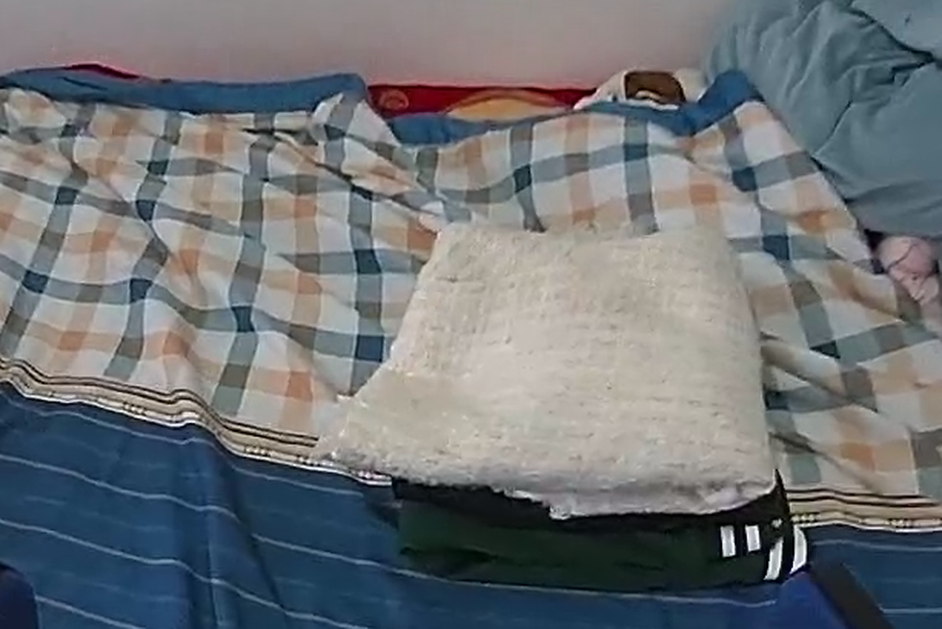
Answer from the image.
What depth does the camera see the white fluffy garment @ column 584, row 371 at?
0.77 m from the camera.
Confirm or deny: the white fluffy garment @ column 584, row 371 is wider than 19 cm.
Yes
